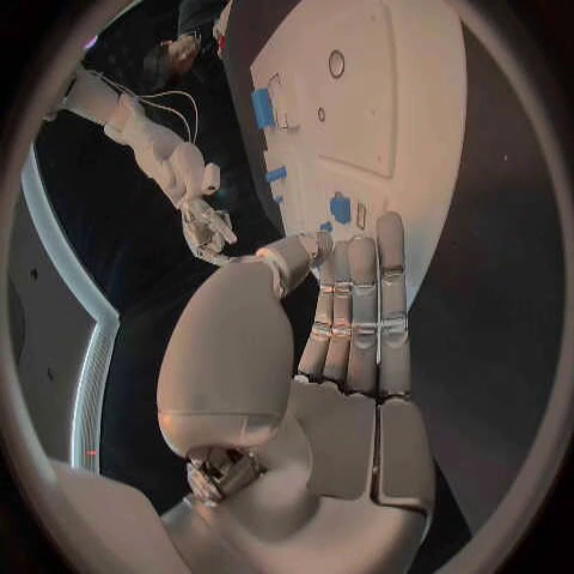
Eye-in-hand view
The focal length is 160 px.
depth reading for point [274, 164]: 31.1cm
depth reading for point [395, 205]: 11.4cm
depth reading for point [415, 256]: 11.6cm
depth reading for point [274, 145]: 28.5cm
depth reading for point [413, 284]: 12.9cm
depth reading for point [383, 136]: 9.1cm
